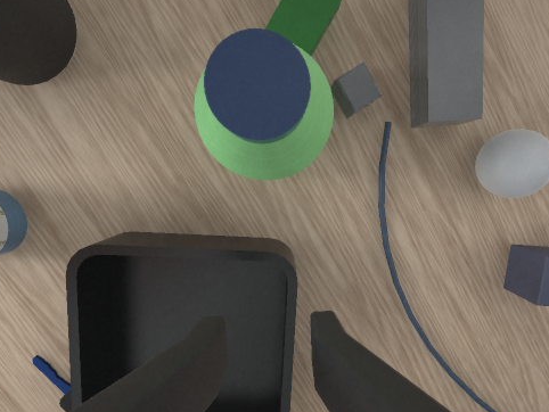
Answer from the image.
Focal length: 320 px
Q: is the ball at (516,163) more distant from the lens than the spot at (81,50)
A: No.
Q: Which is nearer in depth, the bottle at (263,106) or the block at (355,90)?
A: The bottle.
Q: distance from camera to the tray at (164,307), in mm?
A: ~226 millimeters.
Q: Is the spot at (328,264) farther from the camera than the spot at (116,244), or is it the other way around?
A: The spot at (328,264).
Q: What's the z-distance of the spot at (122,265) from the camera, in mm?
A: ~224 millimeters.
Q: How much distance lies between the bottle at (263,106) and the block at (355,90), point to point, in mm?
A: ~114 millimeters.
